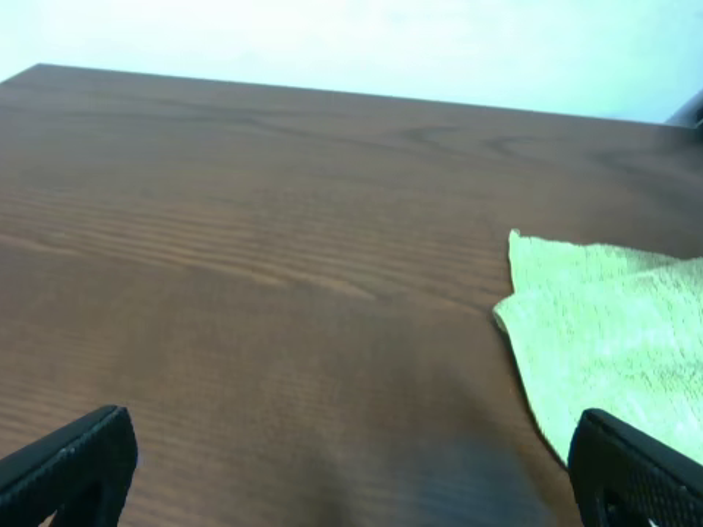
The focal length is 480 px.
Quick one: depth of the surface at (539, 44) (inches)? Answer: 20
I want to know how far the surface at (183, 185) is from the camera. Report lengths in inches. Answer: 16
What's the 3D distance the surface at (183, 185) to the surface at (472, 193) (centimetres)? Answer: 25
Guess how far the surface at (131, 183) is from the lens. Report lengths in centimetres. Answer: 41
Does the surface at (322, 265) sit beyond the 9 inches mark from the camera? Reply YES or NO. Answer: YES
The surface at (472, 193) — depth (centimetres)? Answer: 42
